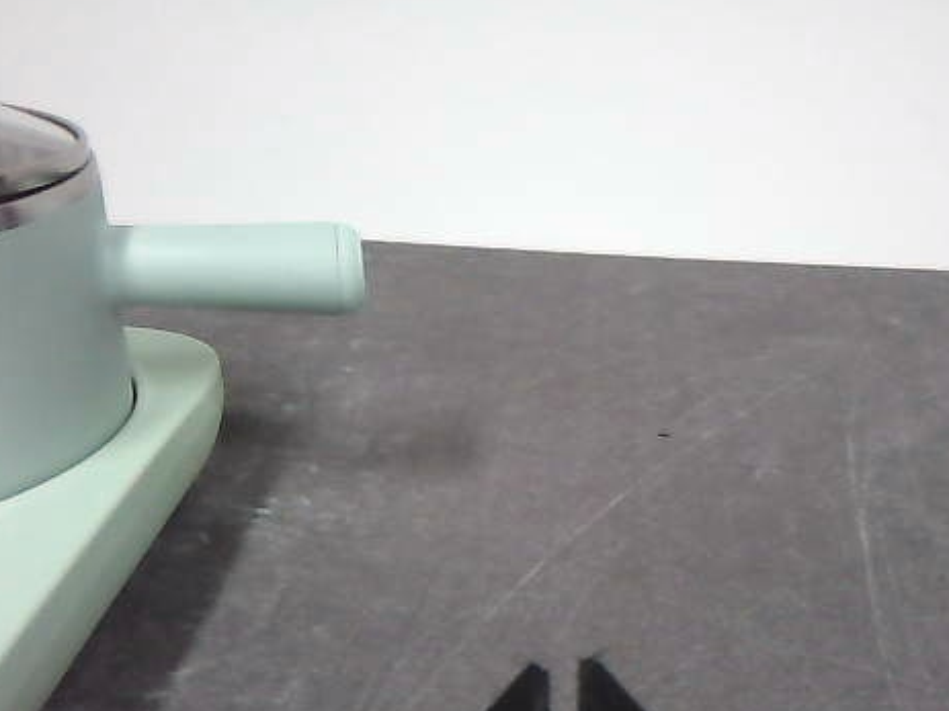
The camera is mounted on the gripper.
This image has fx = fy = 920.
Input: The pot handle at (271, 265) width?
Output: 1.1 in
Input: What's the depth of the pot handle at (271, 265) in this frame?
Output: 12.2 in
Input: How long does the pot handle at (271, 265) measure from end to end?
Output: 3.1 in
